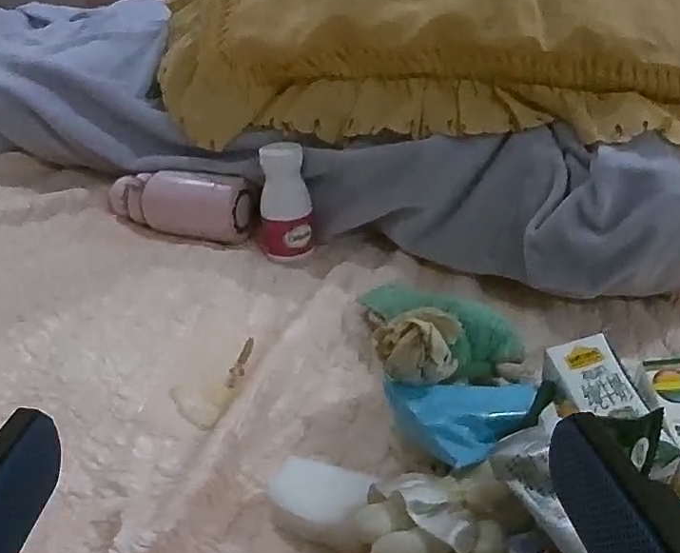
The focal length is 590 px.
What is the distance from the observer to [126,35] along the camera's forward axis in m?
0.698

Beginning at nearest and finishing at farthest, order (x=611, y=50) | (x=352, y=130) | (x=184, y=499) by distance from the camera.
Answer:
1. (x=184, y=499)
2. (x=611, y=50)
3. (x=352, y=130)

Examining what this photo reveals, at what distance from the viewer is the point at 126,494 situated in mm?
319

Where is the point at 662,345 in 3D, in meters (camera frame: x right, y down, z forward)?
(0.257, 0.056, 0.415)

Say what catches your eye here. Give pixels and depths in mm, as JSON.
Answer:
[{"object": "white bottle", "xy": [285, 204], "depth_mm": 538}, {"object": "pink roll", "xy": [181, 204], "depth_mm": 566}]

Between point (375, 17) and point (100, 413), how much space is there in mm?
386

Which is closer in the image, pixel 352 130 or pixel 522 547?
pixel 522 547

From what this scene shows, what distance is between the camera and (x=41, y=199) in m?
0.620

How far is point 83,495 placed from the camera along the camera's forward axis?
31.3cm

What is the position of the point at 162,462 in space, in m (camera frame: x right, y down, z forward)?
(-0.111, 0.118, 0.345)

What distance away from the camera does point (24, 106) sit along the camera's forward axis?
64.8 centimetres

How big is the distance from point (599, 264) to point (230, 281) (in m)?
0.310

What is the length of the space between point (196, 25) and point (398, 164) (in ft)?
0.818

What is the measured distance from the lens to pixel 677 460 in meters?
0.292

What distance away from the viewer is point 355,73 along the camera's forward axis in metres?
0.510

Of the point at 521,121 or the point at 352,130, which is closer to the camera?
the point at 521,121

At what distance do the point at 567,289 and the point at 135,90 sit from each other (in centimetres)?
50.2

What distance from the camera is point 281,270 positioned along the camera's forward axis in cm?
53.4
